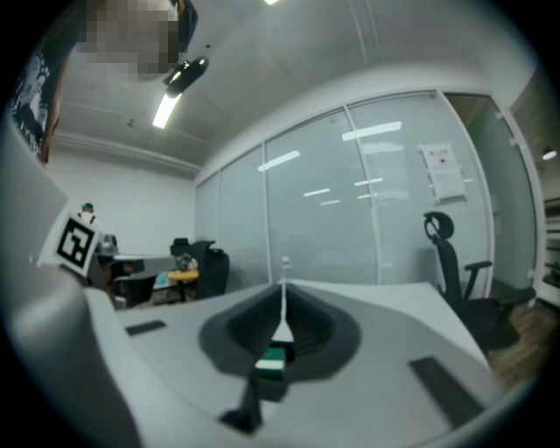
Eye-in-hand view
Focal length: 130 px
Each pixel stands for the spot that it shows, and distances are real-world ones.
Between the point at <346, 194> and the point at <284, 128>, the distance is 112 centimetres.
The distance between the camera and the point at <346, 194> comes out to 105 centimetres.
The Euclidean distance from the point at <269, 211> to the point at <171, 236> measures 255 centimetres.
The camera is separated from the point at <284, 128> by 142 centimetres.
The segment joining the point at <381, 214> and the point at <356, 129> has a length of 83 centimetres.
